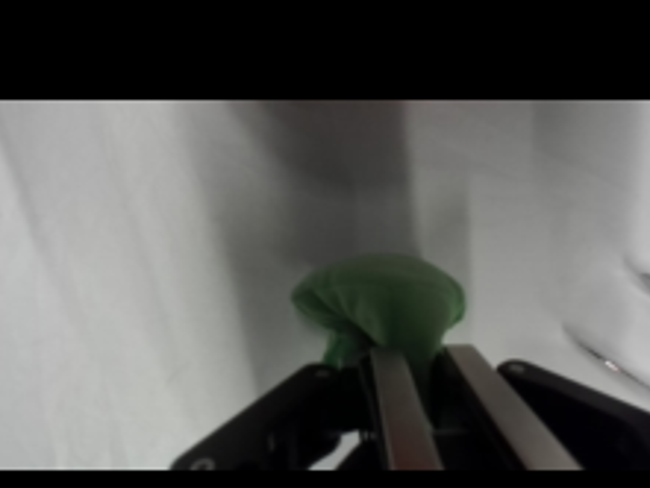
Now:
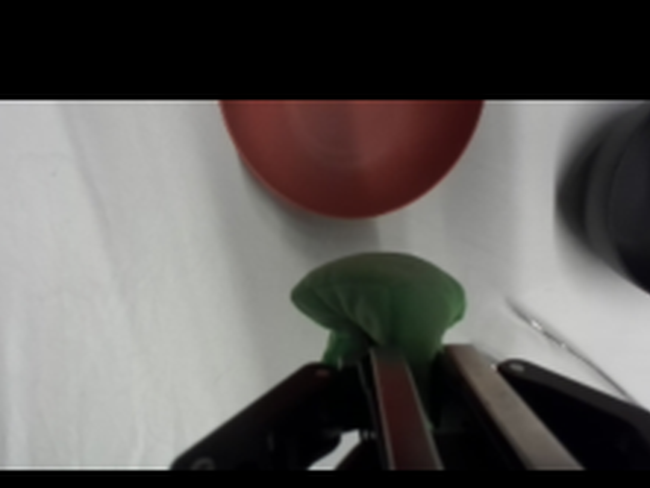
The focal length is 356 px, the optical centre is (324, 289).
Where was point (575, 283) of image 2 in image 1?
out of view
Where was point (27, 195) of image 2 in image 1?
out of view
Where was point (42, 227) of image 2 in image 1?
out of view
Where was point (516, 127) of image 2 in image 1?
out of view
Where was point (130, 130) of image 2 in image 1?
out of view
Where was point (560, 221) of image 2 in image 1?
out of view
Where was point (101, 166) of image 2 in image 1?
out of view
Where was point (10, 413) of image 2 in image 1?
out of view
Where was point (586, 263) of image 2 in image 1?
out of view
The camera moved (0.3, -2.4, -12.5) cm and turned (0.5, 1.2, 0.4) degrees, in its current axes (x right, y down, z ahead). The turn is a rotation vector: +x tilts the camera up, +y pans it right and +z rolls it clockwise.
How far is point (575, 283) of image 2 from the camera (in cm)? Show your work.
Same point in image 1: out of view, so can't triangulate
Estimated depth ≈ 33.8 cm
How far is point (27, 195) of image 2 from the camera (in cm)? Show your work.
Same point in image 1: out of view, so can't triangulate
Estimated depth ≈ 29.1 cm
